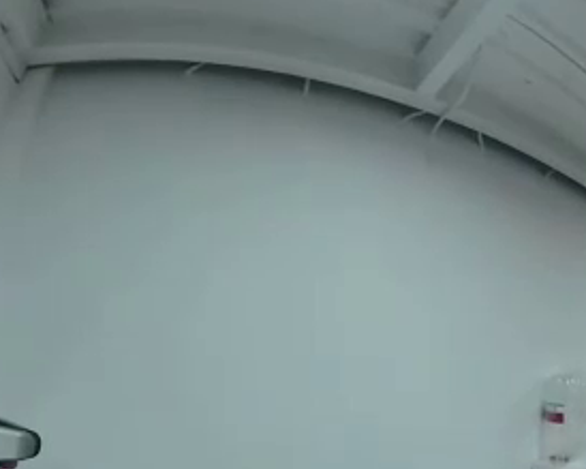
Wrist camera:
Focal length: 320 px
[request] i need the depth for the surface at (103,245)
[reply] It's about 4.0 ft away.
[request] Say how far the surface at (5,223) is from the surface at (319,399).
[reply] roughly 5.0 ft
[request] For this image, determine the depth of the surface at (430,249).
[reply] 5.1 ft or so.
[request] how about the surface at (428,208), is it farther than 10 ft from the camera
[reply] no
